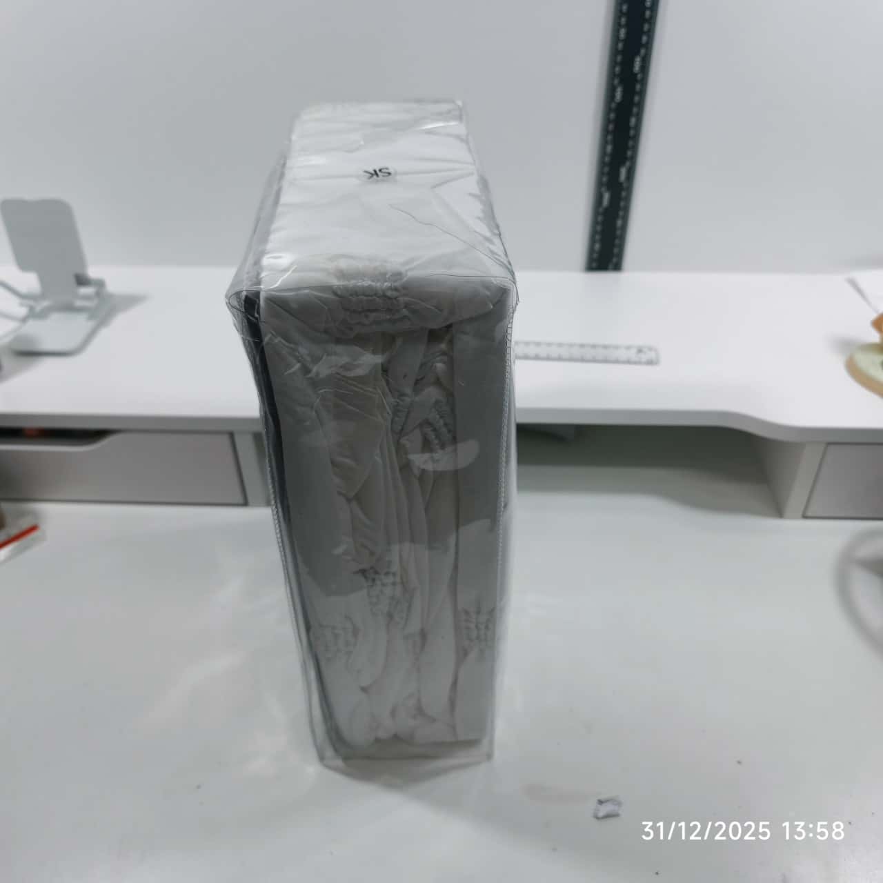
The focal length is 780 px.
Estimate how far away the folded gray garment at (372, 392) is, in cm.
47.7
